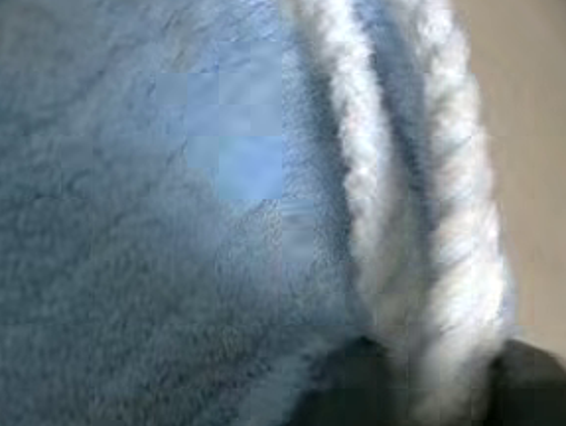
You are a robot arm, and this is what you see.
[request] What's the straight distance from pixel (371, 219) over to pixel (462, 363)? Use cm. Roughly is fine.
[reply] Roughly 2 centimetres
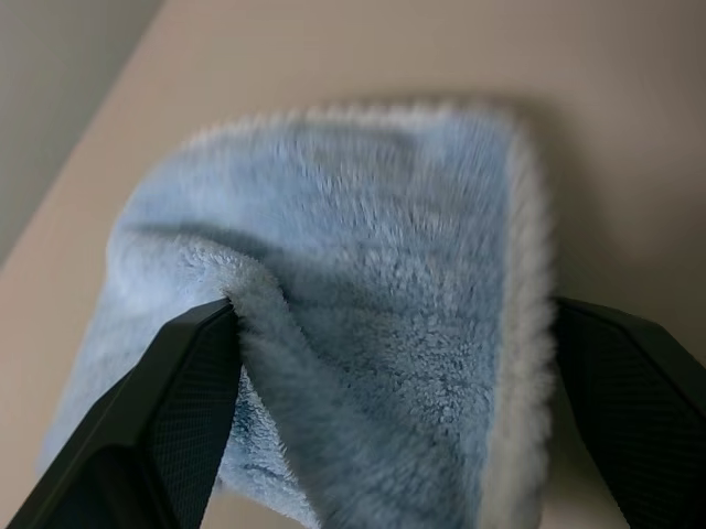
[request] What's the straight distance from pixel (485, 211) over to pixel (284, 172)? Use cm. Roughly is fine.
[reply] Roughly 5 centimetres
